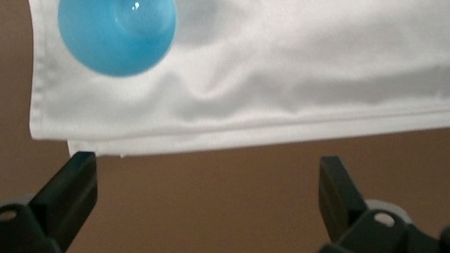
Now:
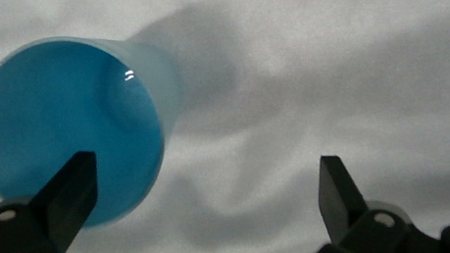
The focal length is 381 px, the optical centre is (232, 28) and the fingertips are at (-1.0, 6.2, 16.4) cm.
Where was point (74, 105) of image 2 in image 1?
[104, 13]
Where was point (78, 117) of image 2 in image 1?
[106, 21]
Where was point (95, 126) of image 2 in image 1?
[115, 30]
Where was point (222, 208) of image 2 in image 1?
[197, 93]
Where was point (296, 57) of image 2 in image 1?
out of view
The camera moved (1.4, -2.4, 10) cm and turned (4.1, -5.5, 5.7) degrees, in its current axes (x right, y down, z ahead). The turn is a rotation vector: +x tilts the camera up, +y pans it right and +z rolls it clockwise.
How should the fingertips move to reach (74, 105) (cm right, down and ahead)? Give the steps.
Same point in image 1: (104, 13)
Lens distortion: small
With the camera's turn undone = (104, 13) rotated by (-4.1, 5.5, -5.7) degrees = (144, 51)
Disparity in x = 144 - 74 = 70 px
Pixels from centre = 144 - 232 = -88 px
Depth = (focal length · move right - pixels from centre · move ahead) / disparity = (381 · 1.4 - (-88) · 10) / 70 = (533.4 - (-880)) / 70 = 1413.4 / 70 = 20.2 cm
Right of the camera = (x - centre x) · depth / focal length = (74 - 232) · 20.2 / 381 = -8.4 cm
Down from the camera = (y - centre y) · depth / focal length = (105 - 28) · 20.2 / 381 = 4.1 cm
From the fingertips = (right, down, depth) - fingertips = (-8.4, 4.1, 20.2) - (-1.0, 6.2, 16.4) = (-7.4, -2.1, 3.8) cm
If I closed now, would that point be between the fingertips? no
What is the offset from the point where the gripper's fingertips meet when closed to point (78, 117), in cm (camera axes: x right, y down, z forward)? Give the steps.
Same point in image 1: (106, 21)
Lens distortion: small
With the camera's turn undone = (106, 21) rotated by (-4.1, 5.5, -5.7) degrees = (146, 59)
Disparity in x = 146 - 78 = 68 px
Pixels from centre = 146 - 232 = -86 px
Depth = (focal length · move right - pixels from centre · move ahead) / disparity = (381 · 1.4 - (-86) · 10) / 68 = (533.4 - (-860)) / 68 = 1393.4 / 68 = 20.5 cm
Right of the camera = (x - centre x) · depth / focal length = (78 - 232) · 20.5 / 381 = -8.3 cm
Down from the camera = (y - centre y) · depth / focal length = (117 - 28) · 20.5 / 381 = 4.8 cm
From the fingertips = (right, down, depth) - fingertips = (-8.3, 4.8, 20.5) - (-1.0, 6.2, 16.4) = (-7.3, -1.4, 4.1) cm
If I closed now, would that point be between the fingertips? no
